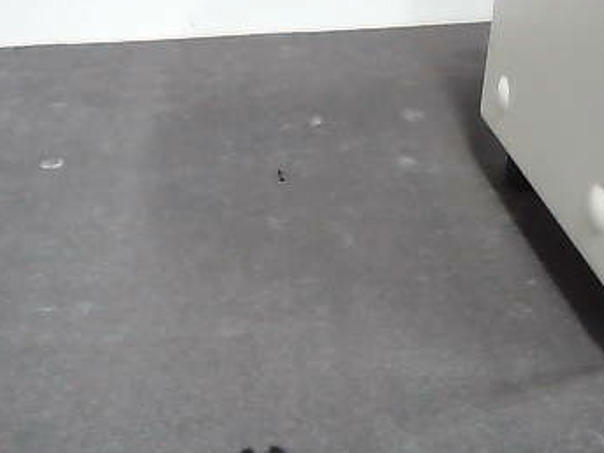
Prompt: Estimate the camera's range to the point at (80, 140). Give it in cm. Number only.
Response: 52.8

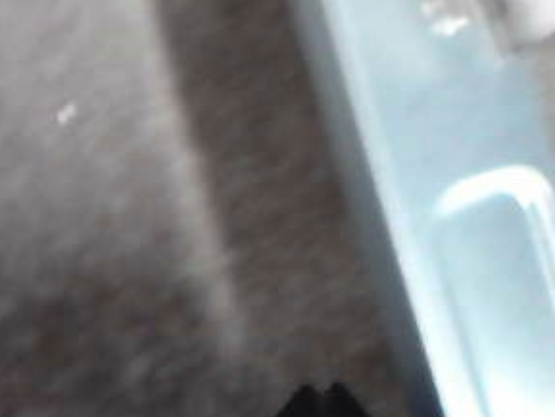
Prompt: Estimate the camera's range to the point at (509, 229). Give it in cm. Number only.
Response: 10.1

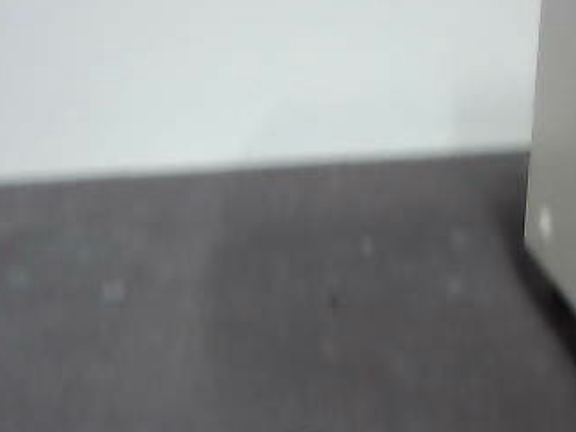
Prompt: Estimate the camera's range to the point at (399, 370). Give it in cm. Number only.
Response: 41.4

